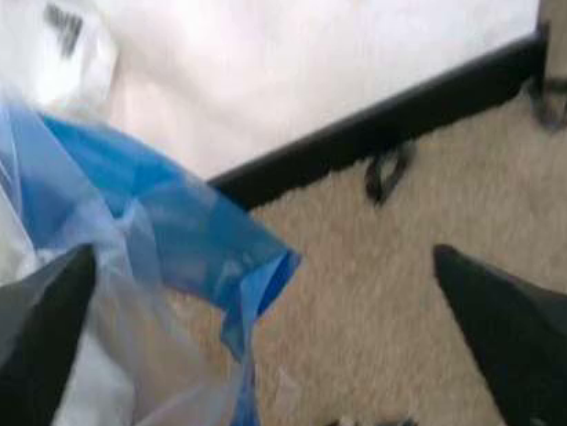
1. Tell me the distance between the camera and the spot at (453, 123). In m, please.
0.538
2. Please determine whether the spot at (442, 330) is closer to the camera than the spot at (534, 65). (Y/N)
Y.
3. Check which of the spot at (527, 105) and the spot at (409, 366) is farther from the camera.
spot at (527, 105)
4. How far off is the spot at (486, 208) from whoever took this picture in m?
0.465
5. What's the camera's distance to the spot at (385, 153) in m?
0.532
